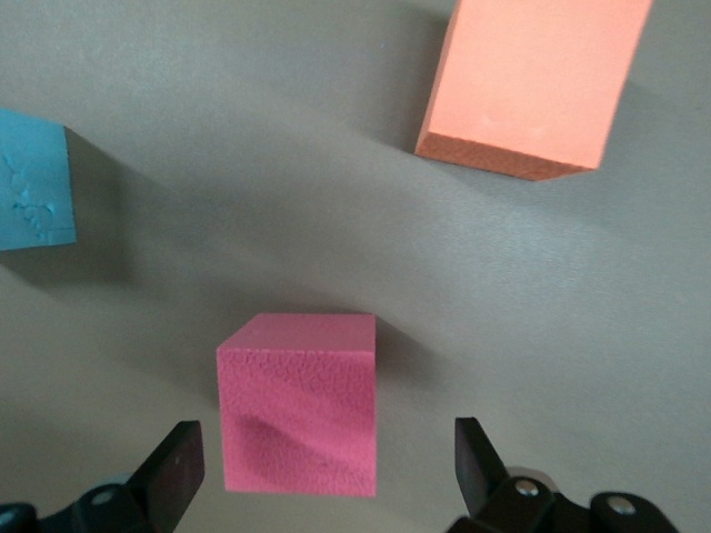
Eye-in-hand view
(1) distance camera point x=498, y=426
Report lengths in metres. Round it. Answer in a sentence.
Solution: It's about 0.22 m away.
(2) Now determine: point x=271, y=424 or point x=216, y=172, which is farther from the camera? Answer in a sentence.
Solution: I think point x=216, y=172.
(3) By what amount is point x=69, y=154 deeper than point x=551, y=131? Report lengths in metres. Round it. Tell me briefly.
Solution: Just about 0.07 m.
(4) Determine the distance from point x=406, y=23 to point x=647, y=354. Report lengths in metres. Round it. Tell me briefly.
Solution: Close to 0.20 m.
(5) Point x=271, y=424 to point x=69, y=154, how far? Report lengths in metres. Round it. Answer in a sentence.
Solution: My estimate is 0.17 m.
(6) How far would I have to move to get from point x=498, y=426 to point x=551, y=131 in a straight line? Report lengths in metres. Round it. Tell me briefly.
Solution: Roughly 0.15 m.
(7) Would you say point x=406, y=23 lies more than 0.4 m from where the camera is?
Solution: no
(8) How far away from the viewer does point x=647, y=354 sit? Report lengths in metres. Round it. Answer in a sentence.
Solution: It's 0.21 m away.
